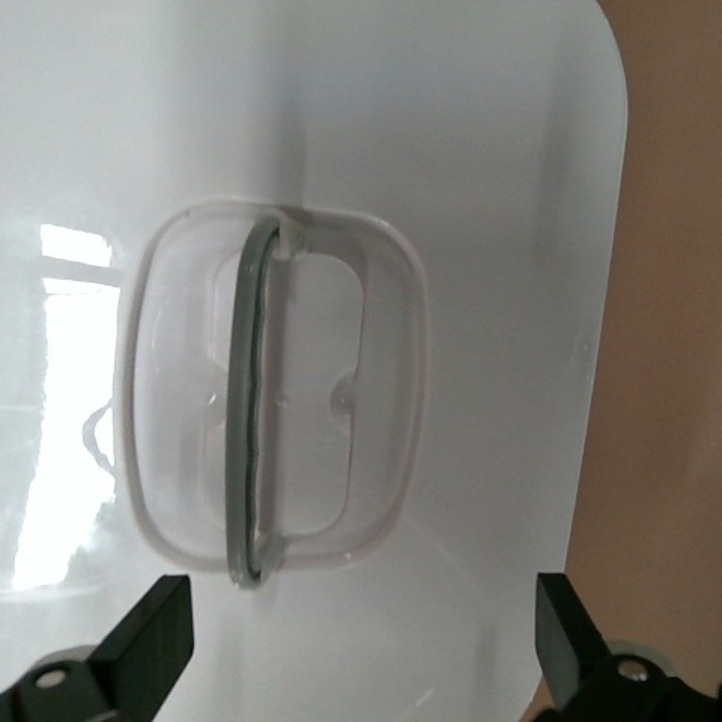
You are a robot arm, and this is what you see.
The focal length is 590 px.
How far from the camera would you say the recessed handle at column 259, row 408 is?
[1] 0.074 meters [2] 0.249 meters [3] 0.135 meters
2

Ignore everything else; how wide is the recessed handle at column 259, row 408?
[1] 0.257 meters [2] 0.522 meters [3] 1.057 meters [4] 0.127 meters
4

